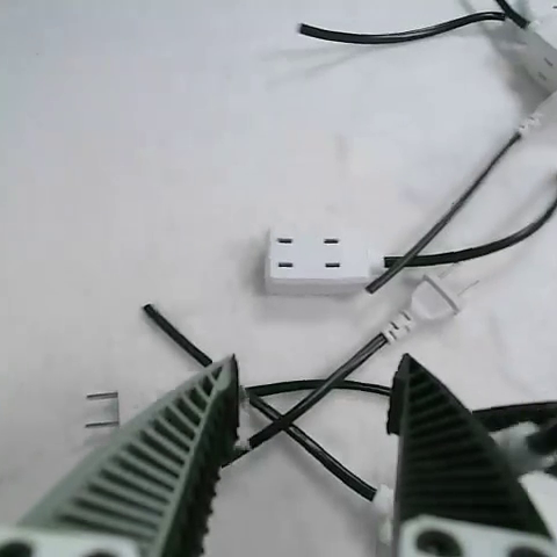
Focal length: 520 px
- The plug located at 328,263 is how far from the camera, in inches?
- 10.0 inches
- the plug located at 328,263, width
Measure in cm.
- 2.9 centimeters
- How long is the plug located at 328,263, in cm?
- 6.0 centimeters
